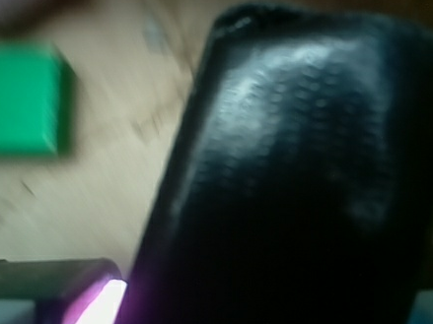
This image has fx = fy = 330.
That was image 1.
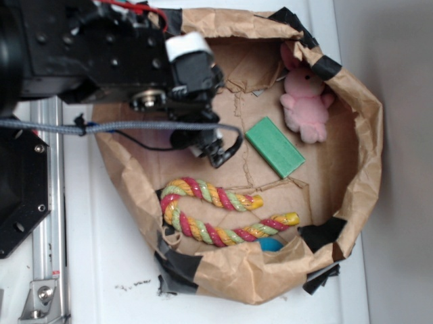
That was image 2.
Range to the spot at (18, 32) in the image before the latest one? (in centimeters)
10.6 centimeters
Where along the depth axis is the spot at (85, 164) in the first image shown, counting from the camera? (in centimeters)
10.3 centimeters
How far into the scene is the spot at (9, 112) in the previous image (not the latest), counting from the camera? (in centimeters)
9.1 centimeters
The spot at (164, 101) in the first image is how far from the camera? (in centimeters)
10.6 centimeters
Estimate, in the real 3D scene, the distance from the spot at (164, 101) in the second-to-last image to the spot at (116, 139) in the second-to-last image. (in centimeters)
2.0 centimeters
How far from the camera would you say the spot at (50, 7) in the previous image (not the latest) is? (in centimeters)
10.5 centimeters
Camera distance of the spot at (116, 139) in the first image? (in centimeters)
10.4 centimeters
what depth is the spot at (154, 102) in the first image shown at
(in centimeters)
10.6 centimeters
